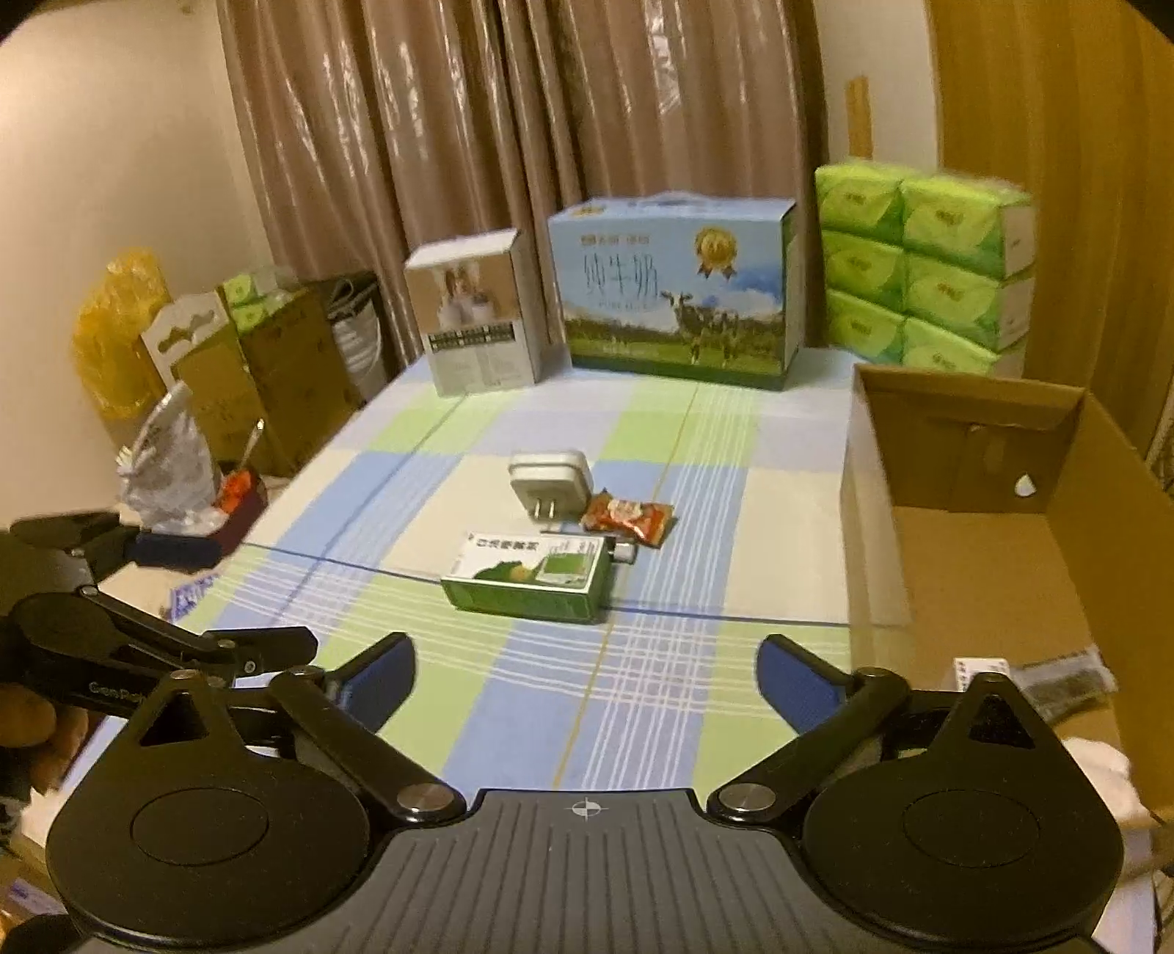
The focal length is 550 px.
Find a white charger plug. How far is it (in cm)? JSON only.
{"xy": [552, 485], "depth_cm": 43.9}
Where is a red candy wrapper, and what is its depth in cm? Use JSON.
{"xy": [642, 521], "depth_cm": 43.4}
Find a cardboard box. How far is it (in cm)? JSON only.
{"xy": [960, 564], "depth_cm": 35.2}
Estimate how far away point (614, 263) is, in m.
0.576
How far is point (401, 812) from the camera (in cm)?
5.4
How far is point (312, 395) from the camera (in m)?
1.279
